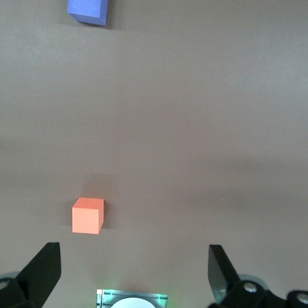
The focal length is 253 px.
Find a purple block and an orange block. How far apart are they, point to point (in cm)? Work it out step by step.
Purple block: pixel (88, 10), depth ≈ 45.9 cm
Orange block: pixel (87, 215), depth ≈ 56.7 cm
Difference in the image plane ≈ 40.4 cm
Depth difference = 56.7 − 45.9 = 10.8 cm
Total distance = √(difference in the image plane² + depth difference²) = √(40.4² + 10.8²) = 41.8 cm
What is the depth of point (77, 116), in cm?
56.8
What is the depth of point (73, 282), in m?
0.685
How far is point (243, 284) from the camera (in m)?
0.106
